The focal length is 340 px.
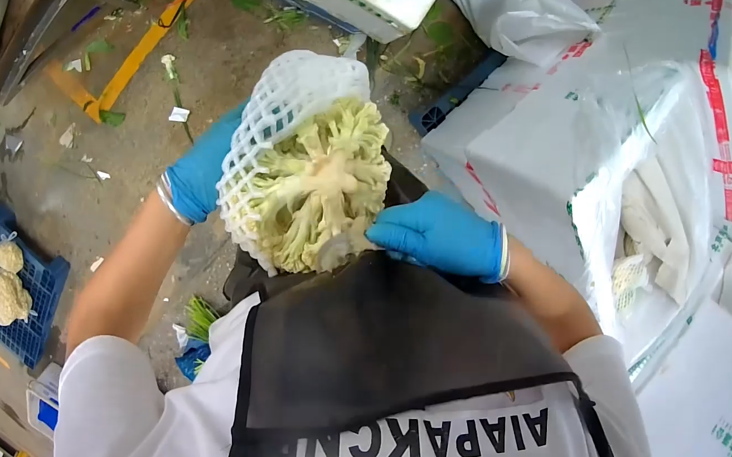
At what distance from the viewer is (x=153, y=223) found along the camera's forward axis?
10.27 inches

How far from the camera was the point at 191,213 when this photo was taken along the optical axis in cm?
28.1

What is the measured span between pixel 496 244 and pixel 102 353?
34.7cm

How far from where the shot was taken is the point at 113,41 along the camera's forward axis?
994 millimetres

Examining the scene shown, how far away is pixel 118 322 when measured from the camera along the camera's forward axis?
10.13 inches

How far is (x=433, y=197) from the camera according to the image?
31.2 centimetres

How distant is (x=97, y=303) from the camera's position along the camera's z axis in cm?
24.6

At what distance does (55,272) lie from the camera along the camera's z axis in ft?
3.879

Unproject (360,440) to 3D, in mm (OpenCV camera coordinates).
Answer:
(1, 106, 149)

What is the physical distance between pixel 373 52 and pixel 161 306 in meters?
1.561

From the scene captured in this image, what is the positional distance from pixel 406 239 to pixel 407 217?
20 millimetres

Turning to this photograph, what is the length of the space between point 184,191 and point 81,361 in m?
0.175

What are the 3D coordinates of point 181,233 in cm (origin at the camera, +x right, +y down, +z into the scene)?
(-17.0, 0.3, 28.6)

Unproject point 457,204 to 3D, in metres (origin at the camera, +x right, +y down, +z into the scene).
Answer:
(0.085, -0.022, 0.307)

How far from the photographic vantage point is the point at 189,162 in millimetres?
268

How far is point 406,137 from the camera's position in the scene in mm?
1378

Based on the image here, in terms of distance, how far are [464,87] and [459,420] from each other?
1.275 meters
